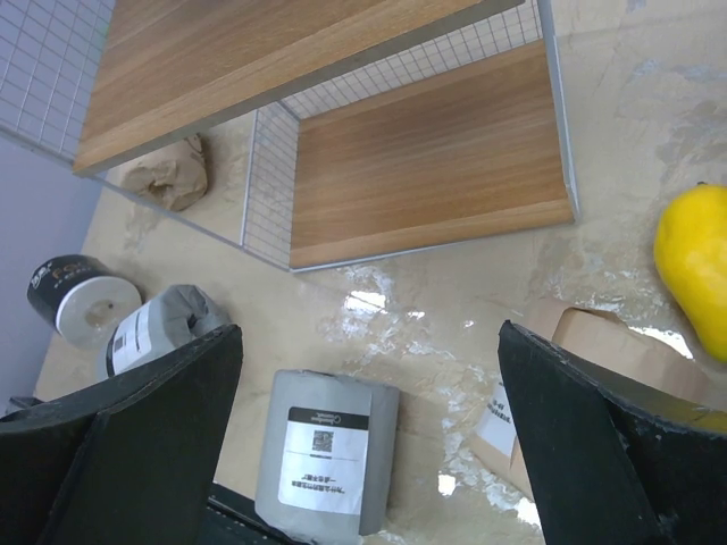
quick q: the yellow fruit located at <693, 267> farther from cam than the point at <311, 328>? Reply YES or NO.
NO

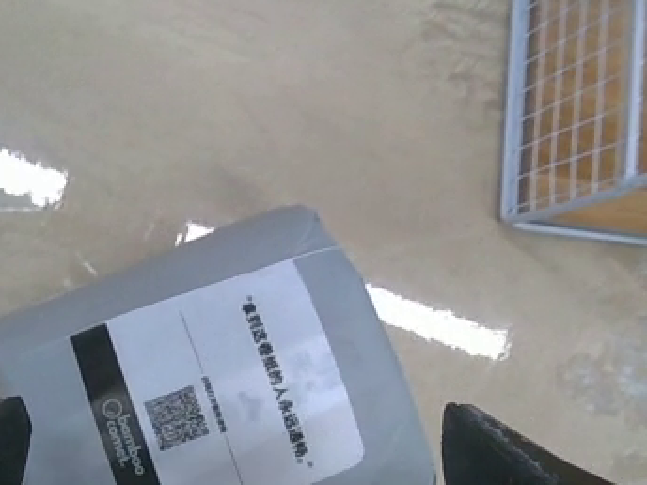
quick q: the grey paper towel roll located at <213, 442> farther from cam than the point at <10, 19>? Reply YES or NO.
NO

